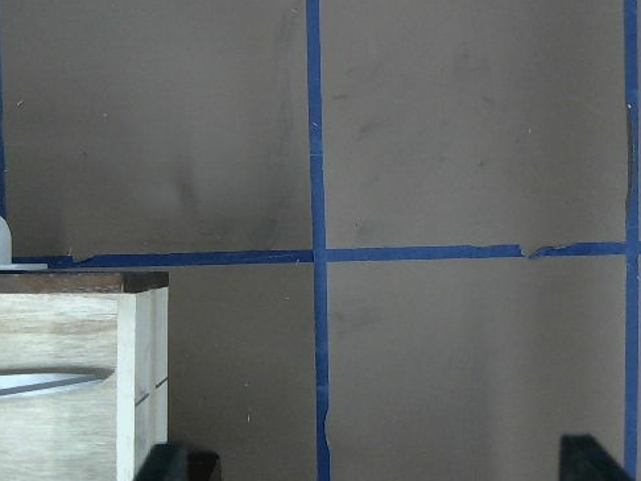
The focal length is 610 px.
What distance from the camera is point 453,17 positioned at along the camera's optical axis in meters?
0.457

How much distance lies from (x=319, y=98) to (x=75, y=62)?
7.33 inches

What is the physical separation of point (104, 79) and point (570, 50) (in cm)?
35.1

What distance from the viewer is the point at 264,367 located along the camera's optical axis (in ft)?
1.565

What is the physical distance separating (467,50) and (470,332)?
0.214 meters

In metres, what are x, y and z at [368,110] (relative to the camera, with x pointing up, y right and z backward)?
(0.099, 0.036, -0.462)

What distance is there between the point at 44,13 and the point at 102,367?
0.277 meters

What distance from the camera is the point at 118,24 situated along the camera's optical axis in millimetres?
459

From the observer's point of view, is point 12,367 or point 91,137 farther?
point 91,137

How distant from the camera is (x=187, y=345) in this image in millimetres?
477

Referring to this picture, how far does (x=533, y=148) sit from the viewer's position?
0.463 metres

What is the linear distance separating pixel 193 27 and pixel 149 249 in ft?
0.565

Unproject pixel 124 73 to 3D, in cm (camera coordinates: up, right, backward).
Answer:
(12.7, -14.8, -46.2)

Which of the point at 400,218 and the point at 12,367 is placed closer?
the point at 12,367

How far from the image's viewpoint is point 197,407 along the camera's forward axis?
1.575 feet

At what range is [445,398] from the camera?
0.476 m

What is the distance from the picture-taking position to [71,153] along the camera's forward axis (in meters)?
0.467

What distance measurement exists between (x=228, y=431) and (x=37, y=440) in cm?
15.7

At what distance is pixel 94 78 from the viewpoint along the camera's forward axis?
462mm

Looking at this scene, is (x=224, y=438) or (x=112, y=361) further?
(x=224, y=438)

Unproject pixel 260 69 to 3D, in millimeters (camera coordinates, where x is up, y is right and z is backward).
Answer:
(130, -45, -461)
